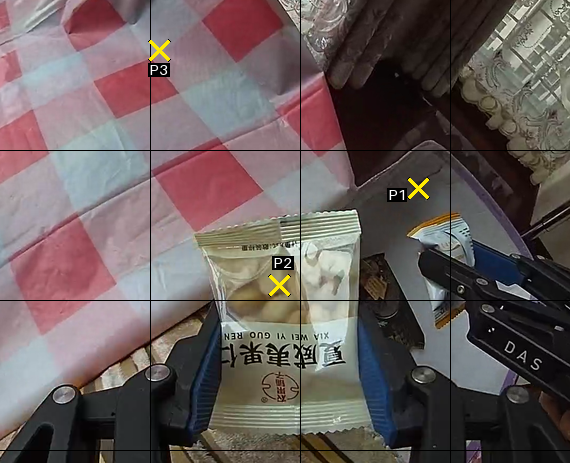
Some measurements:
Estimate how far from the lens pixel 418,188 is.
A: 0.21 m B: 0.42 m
B
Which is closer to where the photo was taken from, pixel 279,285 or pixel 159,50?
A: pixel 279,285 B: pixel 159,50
A
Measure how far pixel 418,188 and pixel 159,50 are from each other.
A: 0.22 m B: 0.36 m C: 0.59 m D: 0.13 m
B
